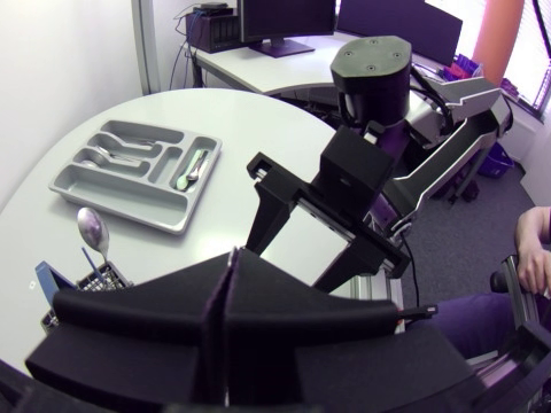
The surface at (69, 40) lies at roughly 0.520 m from the camera.
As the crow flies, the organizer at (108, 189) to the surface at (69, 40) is 0.581 m.
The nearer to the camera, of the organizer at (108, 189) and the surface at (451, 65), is the organizer at (108, 189).
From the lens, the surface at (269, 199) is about 0.205 m away.
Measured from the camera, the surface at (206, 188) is 0.562 m away.
